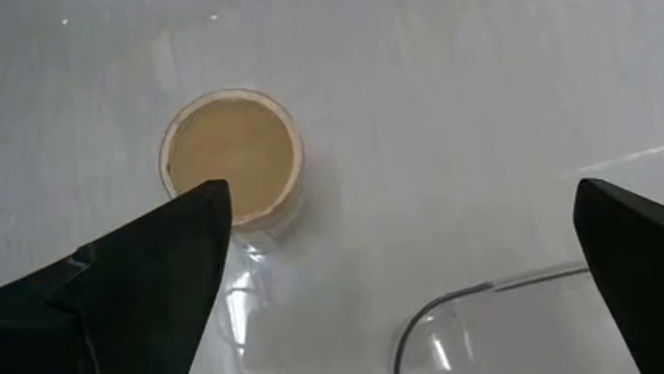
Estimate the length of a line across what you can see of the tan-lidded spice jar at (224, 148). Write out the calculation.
Physical span: about 5.9 cm
Edge pixels: (173, 120), (297, 188)
Apparent span = sqrt((297 - 173)^2 + (188 - 120)^2) = 141 px
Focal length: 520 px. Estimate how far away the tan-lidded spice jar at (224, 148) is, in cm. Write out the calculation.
Distance from the camera = focal length * physical span / apparent span = 520 * 5.9 / 141 = 21.8 cm
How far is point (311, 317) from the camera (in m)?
0.30
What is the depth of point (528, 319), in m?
0.30
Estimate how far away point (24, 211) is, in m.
0.30
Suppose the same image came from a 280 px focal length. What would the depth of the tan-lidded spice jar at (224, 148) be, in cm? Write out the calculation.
Distance from the camera = focal length * physical span / apparent span = 280 * 5.9 / 141 = 11.7 cm
